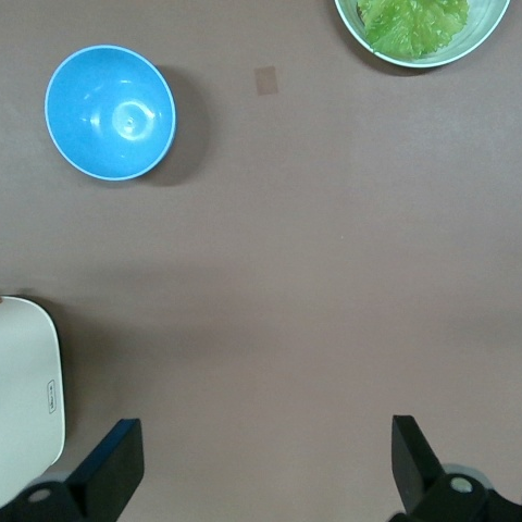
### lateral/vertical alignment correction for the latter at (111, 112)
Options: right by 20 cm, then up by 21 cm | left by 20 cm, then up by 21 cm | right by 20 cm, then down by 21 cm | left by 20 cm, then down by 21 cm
left by 20 cm, then up by 21 cm

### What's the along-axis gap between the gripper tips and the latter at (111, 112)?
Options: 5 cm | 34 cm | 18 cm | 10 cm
34 cm

